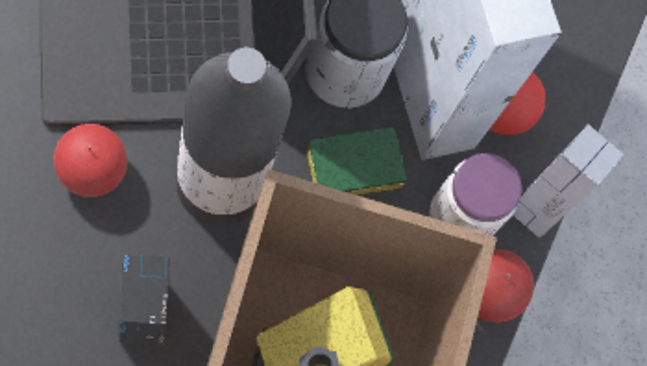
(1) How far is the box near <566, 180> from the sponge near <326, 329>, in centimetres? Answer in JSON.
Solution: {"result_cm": 26}
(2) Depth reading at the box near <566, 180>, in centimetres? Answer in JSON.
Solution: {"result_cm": 129}
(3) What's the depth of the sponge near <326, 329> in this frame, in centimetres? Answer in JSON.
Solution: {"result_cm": 122}
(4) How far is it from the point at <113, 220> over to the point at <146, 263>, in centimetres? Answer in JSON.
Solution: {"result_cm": 12}
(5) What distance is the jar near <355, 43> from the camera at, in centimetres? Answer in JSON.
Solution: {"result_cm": 131}
